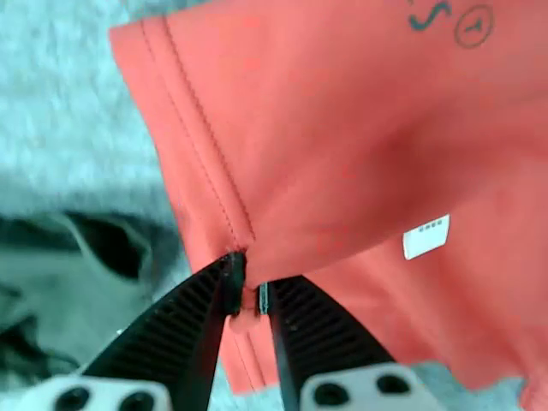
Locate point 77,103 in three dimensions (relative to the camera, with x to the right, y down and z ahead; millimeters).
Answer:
(-64, -34, 134)

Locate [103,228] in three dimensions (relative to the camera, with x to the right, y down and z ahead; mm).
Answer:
(-64, 11, 157)

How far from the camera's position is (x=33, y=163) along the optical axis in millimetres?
146

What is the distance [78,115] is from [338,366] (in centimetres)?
11.7

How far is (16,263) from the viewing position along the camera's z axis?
6.25 inches

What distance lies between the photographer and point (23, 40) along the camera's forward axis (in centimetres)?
12.3

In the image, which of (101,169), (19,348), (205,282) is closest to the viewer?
(205,282)

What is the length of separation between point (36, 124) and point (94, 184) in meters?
0.029

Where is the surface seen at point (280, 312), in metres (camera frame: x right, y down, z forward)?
(0.004, 0.028, 0.099)

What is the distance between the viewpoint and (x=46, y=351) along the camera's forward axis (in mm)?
189

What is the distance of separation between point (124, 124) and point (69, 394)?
0.092 metres

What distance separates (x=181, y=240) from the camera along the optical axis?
0.166 metres

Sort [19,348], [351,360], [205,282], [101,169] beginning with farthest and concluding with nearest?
[19,348], [101,169], [205,282], [351,360]

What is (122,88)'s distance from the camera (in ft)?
0.434

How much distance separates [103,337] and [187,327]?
0.113 metres

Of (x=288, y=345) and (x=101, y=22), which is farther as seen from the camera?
(x=101, y=22)

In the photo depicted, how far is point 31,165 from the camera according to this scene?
0.146 metres

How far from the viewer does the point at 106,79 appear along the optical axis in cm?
13.0

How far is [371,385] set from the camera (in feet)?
0.246

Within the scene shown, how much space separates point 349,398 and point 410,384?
13 mm

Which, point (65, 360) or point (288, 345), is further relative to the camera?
point (65, 360)
